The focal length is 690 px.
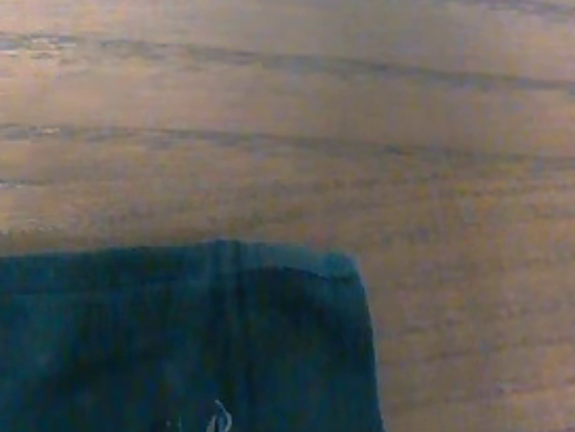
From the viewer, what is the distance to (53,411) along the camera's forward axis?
11.0 cm

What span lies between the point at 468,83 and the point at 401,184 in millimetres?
25

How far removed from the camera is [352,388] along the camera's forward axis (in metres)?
0.120

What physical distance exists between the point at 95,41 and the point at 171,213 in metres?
0.036

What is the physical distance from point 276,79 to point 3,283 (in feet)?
0.203

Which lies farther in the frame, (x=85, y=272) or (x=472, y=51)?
(x=472, y=51)

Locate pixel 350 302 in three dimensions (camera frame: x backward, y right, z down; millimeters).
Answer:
(-122, 11, 15)

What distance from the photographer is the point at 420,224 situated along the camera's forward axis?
0.420 ft

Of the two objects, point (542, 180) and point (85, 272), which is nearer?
point (85, 272)

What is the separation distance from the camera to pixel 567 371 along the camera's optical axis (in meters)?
0.127

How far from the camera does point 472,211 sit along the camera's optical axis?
13.0cm

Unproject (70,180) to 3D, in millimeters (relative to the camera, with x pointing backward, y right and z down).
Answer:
(-118, -39, -6)

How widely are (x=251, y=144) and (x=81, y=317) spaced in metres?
0.043

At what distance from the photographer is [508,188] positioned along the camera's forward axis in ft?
0.435

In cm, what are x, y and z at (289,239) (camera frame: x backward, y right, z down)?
(-12.3, 0.0, 0.4)

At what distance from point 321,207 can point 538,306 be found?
4.2cm

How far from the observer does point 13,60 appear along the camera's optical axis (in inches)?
4.75

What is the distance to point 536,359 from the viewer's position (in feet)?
0.415

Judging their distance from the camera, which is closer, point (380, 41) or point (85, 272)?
point (85, 272)

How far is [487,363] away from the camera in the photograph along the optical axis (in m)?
0.125

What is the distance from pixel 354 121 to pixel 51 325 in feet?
0.217
